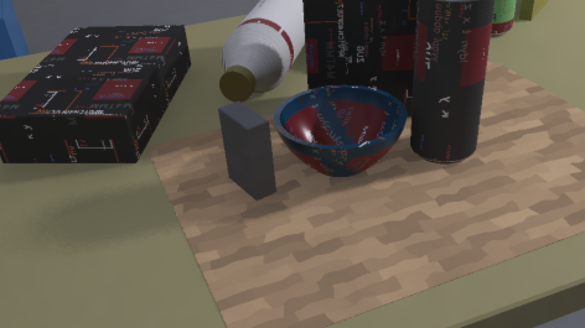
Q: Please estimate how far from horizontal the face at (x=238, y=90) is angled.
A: 90°
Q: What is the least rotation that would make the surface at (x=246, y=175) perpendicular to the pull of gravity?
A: 90°
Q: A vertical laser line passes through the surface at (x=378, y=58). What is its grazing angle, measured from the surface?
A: 0°
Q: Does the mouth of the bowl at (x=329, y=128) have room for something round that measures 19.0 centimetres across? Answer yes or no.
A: No
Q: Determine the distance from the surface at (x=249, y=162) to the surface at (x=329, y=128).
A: 10.1 centimetres
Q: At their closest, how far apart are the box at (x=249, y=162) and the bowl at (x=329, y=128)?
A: 1.4 centimetres
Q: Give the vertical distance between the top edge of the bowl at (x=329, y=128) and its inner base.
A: 4.0 centimetres
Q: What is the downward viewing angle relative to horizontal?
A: 32°
